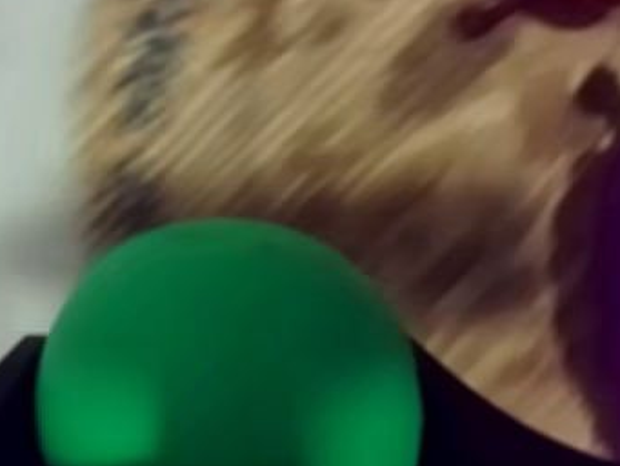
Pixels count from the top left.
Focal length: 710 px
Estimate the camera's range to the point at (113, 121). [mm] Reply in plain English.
Seen from the camera, the point at (113, 121) lies at a depth of 214 mm.
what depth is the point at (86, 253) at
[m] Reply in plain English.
Seen from the camera, the point at (86, 253) lies at a depth of 0.234 m.
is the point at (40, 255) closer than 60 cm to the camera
Yes
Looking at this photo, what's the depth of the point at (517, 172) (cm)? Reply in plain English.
The estimated depth of the point at (517, 172) from the camera is 21.6 cm.
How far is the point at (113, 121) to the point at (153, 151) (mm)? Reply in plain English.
The real-world distance between the point at (113, 121) and the point at (153, 151) is approximately 16 mm.
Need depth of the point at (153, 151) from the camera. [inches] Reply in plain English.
The estimated depth of the point at (153, 151) from the camera is 8.5 in.
